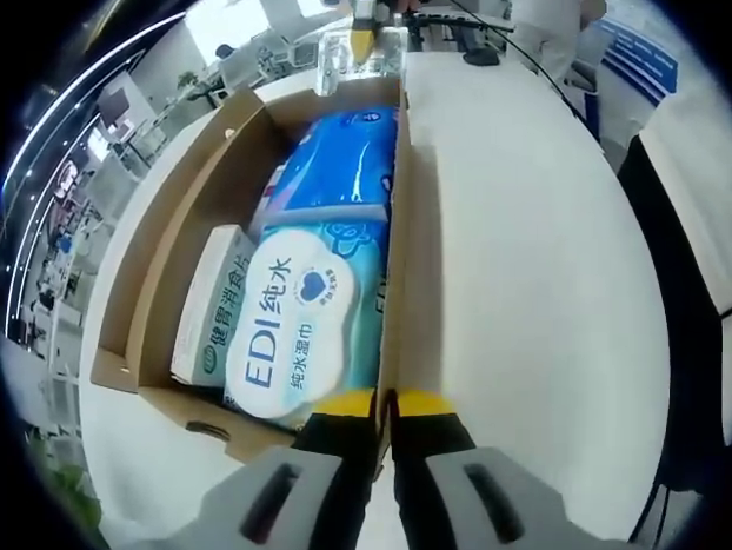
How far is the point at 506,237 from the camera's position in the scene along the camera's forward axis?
0.18 m

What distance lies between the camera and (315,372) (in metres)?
0.11

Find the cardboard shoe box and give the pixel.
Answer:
(152,289)

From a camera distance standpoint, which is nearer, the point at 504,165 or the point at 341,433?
the point at 341,433

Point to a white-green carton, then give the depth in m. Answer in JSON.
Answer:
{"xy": [213, 306], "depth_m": 0.143}

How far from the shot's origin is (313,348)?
0.382 feet

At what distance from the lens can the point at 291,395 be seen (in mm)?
109

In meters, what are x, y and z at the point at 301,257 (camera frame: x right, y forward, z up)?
(-0.037, 0.140, 0.010)

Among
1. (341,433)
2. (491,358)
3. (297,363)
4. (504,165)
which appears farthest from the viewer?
(504,165)

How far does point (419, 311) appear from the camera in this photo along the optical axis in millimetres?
176

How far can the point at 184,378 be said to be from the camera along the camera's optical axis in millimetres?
119

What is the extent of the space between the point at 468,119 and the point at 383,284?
277 mm

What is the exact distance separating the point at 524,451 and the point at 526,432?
1.5cm

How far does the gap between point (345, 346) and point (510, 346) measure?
11.7cm

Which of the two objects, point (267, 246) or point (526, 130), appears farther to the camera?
point (526, 130)

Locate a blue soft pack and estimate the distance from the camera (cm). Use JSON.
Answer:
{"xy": [341, 159], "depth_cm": 17.3}

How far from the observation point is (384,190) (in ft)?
0.51

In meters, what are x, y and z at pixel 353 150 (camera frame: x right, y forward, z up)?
(-0.010, 0.175, 0.096)

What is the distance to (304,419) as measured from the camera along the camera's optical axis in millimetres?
108

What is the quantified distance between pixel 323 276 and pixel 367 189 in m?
0.07
